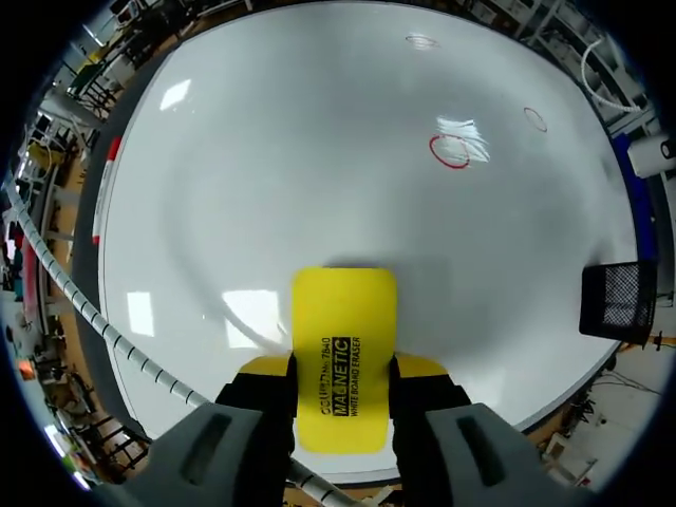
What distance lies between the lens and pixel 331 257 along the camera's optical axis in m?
0.13

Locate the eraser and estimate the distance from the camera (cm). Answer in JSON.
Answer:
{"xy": [340, 358], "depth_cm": 9.4}

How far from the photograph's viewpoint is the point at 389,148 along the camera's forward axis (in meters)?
0.14

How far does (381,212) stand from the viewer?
0.13 m

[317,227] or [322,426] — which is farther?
[317,227]

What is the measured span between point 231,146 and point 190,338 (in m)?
0.14

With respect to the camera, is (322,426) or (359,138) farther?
(359,138)

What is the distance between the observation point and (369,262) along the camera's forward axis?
0.13 m

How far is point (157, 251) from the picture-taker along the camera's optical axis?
0.13 metres

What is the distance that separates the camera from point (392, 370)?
92 mm

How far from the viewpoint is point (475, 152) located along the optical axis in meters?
0.14

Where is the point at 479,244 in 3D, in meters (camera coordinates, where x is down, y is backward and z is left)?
(-0.009, -0.129, -0.091)

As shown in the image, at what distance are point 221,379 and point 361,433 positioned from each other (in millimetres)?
102

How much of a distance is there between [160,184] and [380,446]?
24.6 cm

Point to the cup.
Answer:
(618, 301)

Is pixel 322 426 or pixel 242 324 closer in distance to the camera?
pixel 322 426

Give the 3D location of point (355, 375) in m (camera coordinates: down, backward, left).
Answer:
(0.054, -0.092, -0.005)

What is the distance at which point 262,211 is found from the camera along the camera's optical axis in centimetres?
13.2

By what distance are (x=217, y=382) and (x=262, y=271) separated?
91 millimetres
